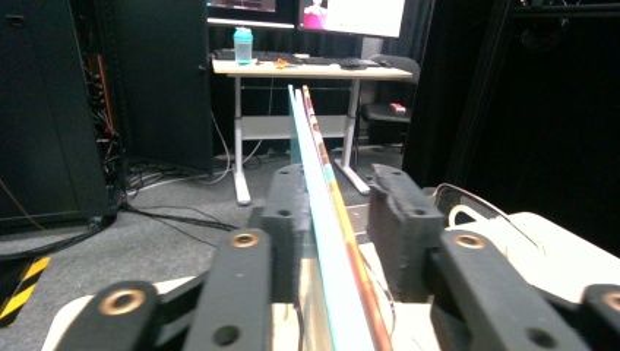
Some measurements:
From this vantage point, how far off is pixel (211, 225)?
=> 5.2 ft
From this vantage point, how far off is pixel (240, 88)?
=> 6.3 ft
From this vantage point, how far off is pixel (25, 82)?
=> 3.9 ft
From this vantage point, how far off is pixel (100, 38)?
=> 5.3 ft
